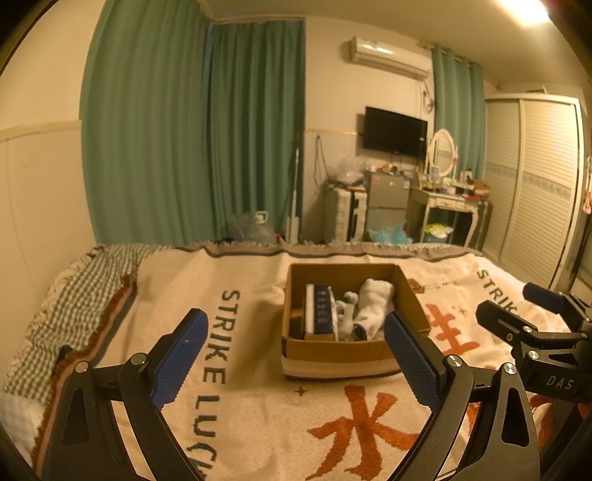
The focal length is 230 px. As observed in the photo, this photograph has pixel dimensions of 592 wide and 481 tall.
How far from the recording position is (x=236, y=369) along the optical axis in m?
0.342

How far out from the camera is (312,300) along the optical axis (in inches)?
14.64

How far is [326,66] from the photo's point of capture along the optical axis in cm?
168.2

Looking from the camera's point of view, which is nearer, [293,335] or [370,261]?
[293,335]

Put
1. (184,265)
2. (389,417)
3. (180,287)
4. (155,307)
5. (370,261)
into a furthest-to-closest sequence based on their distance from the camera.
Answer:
(370,261) → (184,265) → (180,287) → (155,307) → (389,417)

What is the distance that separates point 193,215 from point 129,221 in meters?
0.827

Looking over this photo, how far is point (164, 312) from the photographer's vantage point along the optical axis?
0.375m

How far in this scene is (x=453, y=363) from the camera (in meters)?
0.063

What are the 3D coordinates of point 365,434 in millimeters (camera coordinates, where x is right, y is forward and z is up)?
(101, 232, -263)

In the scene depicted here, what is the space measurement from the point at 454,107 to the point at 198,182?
2783mm

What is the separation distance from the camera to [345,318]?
1.202ft

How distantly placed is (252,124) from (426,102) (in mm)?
1882

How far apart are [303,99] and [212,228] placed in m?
1.556

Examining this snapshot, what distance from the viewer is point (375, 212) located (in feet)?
6.133

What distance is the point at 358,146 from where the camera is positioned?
199.8cm

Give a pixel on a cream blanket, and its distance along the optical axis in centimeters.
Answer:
[259,426], 25.2 centimeters

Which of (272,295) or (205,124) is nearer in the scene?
(272,295)

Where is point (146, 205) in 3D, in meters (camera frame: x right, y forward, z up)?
(-0.797, 1.037, 0.238)
